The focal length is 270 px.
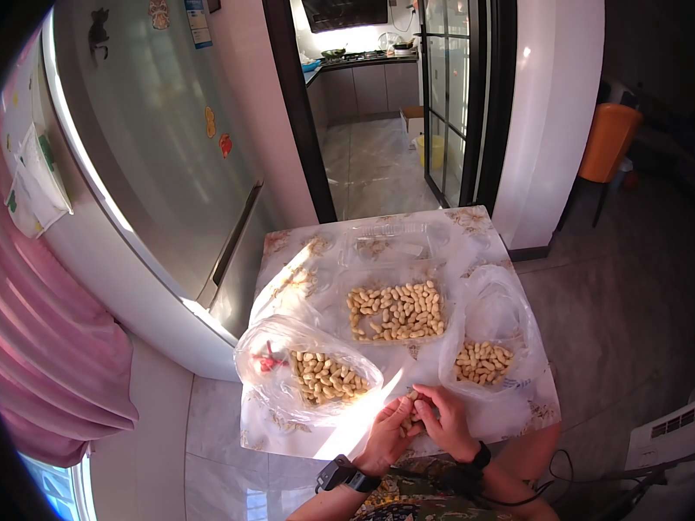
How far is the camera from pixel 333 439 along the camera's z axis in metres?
0.396

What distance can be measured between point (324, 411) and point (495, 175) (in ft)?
3.450

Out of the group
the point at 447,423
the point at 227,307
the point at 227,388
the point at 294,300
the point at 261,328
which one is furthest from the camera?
the point at 227,388

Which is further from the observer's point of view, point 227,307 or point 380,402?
point 227,307

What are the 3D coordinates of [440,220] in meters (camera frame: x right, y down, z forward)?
(0.248, -0.107, 0.681)

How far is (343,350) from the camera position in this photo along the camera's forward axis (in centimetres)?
43.1

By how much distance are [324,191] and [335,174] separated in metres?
1.003

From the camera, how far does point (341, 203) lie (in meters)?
1.734

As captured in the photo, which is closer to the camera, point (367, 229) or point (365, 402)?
point (365, 402)

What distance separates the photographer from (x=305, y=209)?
104.9 centimetres

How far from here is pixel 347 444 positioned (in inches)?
15.21

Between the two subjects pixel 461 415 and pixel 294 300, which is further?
pixel 294 300

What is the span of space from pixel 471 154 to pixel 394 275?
0.722m

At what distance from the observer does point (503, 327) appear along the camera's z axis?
45.8 cm

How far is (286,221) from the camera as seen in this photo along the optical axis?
3.467 ft

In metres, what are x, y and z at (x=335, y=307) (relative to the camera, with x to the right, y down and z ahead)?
(-0.027, 0.100, 0.566)

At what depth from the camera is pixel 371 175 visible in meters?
1.905

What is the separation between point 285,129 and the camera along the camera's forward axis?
809mm

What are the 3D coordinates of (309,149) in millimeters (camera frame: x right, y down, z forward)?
(-141, -394, 884)

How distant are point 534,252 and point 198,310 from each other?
1.438m

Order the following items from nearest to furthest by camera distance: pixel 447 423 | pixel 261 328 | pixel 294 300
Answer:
pixel 447 423 → pixel 261 328 → pixel 294 300

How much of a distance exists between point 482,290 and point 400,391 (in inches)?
9.97

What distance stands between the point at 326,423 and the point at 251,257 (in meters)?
0.476
